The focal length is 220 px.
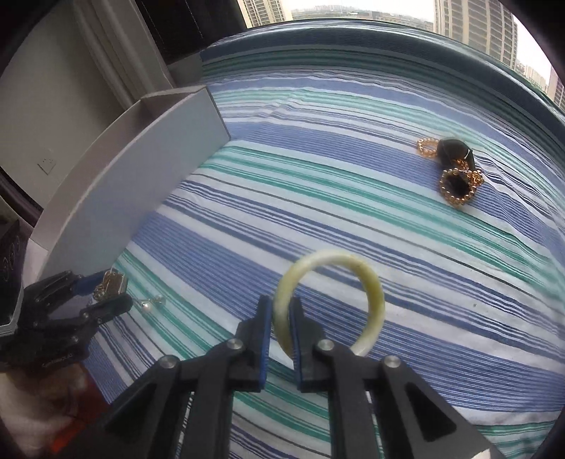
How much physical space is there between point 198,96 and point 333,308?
30.7cm

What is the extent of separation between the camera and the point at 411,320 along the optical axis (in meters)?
0.145

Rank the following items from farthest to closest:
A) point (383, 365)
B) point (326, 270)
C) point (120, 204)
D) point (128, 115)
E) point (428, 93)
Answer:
point (128, 115) > point (428, 93) > point (120, 204) > point (326, 270) > point (383, 365)

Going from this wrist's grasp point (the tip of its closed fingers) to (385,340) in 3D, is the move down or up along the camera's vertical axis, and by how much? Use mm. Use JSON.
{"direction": "down", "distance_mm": 44}

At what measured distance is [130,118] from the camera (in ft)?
1.225

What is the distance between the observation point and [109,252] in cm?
25.1

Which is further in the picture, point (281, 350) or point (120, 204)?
point (120, 204)

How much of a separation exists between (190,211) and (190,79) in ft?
2.222

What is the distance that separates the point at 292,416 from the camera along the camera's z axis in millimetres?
129

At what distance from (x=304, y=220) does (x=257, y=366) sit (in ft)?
0.522

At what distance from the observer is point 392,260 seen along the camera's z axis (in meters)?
0.174

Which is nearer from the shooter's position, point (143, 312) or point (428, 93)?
point (143, 312)

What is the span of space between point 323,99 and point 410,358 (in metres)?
0.393

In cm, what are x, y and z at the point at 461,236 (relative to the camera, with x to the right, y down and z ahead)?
(18.2, -0.2, 16.5)

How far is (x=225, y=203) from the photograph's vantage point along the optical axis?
0.247 meters

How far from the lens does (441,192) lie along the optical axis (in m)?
0.192

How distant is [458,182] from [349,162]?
0.441 ft

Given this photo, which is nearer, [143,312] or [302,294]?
[302,294]

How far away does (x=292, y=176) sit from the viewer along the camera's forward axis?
245 millimetres

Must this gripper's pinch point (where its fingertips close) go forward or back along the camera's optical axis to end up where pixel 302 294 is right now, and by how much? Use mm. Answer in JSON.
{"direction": "forward", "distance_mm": 49}

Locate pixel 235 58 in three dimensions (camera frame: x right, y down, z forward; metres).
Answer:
(-0.136, -0.530, 0.470)

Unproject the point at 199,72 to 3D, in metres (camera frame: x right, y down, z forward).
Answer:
(-0.284, -0.570, 0.552)

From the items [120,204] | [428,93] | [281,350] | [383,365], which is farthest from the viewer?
[428,93]

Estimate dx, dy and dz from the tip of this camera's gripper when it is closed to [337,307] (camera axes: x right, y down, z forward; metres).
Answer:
(0.044, 0.020, 0.037)

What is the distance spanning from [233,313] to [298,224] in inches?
4.09

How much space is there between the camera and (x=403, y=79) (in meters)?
0.326

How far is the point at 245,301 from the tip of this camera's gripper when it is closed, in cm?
6.8
